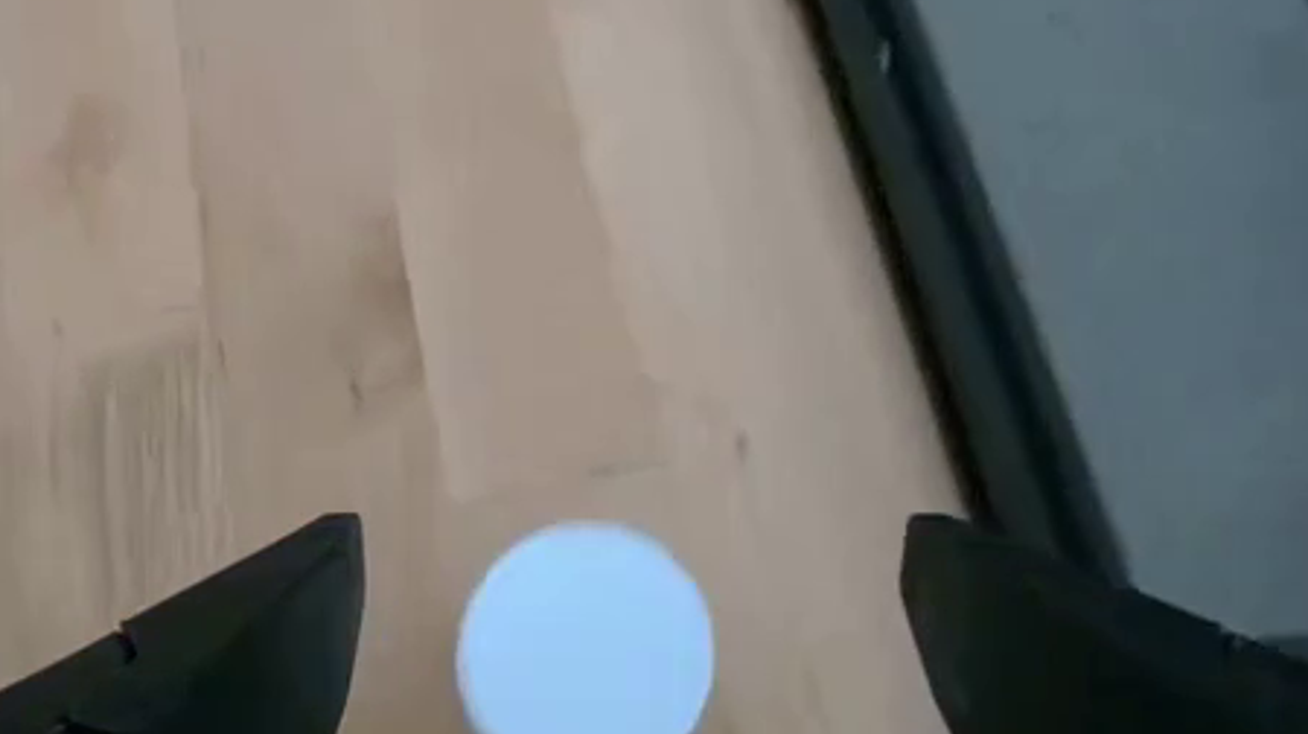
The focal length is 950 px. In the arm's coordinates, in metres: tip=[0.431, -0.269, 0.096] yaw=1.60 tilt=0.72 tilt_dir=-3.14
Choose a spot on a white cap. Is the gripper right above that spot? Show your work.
White cap: pixel (586, 633)
Where the gripper would land: (608, 587)
Offset right in the image ≈ -0.003 m
Offset up in the image ≈ -0.007 m
Image right, in the arm's axes = (cos(yaw), sin(yaw)) = (cos(1.60), sin(1.60)) = (-0.029, 1.000)
Image up, in the arm's axes = (-sin(yaw), cos(yaw)) = (-1.000, -0.029)
Move = offset right · image right + offset up · image up = -0.003 · (-0.029, 1.000) + (-0.007) · (-1.000, -0.029) = (0.007, -0.003) m
Goal = tip + move = (0.431, -0.269) + (0.007, -0.003) = (0.438, -0.272) m
Distance to move = √(0.007² + (-0.003)²) = 0.008 m
Lined up (within 0.02 m)? 0.008 < 0.02, so yes
